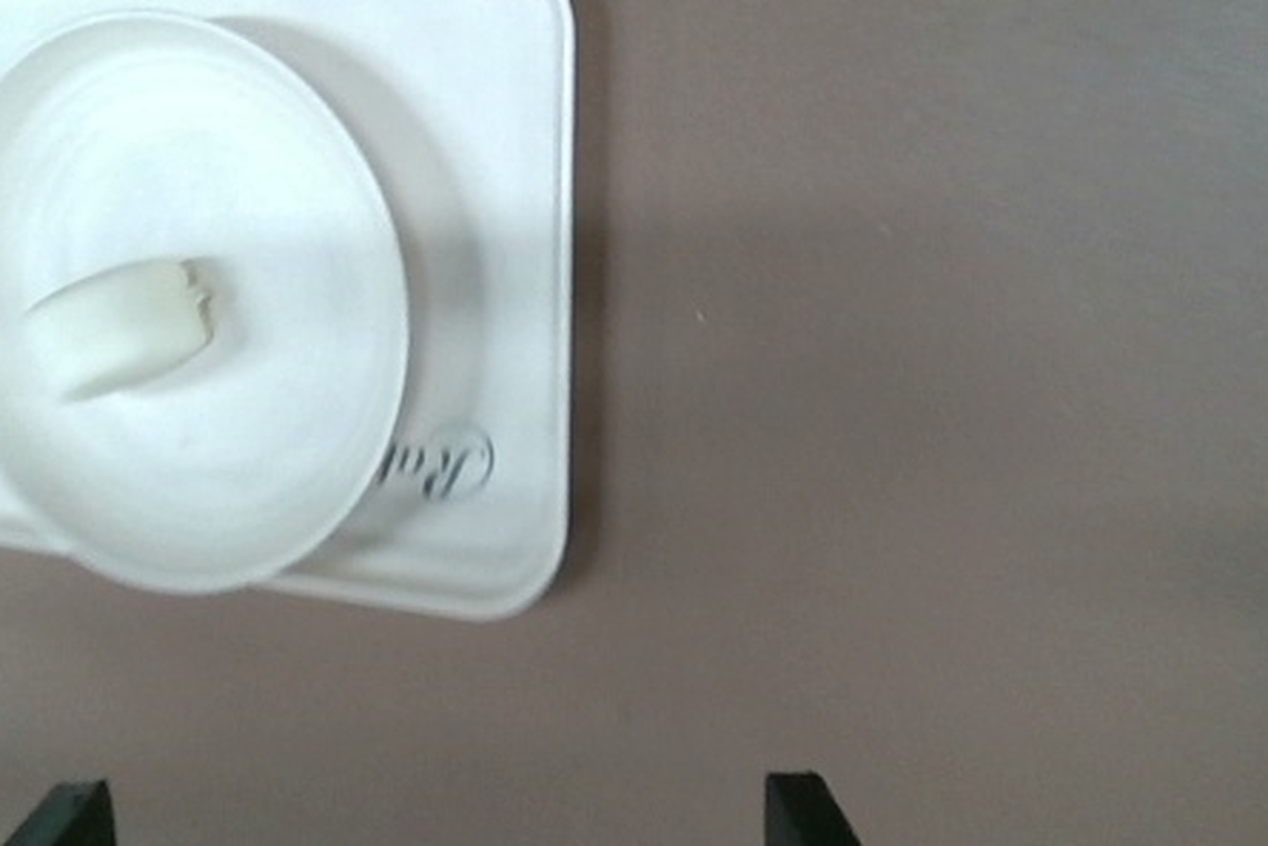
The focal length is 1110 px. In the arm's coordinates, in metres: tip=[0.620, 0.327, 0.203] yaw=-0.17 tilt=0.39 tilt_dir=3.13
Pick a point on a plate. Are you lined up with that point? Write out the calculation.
Plate: pixel (149, 135)
Where the gripper would land: (716, 478)
Offset right in the picture ≈ -0.205 m
Offset up in the picture ≈ 0.111 m
Picture right, in the arm's axes = (cos(yaw), sin(yaw)) = (cos(-0.17), sin(-0.17)) = (0.986, -0.169)
Picture up, in the arm's axes = (-sin(yaw), cos(yaw)) = (0.169, 0.986)
Move = offset right × picture right + offset up × picture up = -0.205 × (0.986, -0.169) + 0.111 × (0.169, 0.986) = (-0.183, 0.144) m
New position = tip + move = (0.620, 0.327) + (-0.183, 0.144) = (0.437, 0.471) m
Distance to move = √((-0.183)² + 0.144²) = 0.233 m
Lined up (within 0.02 m)? 0.233 ≥ 0.02, so no
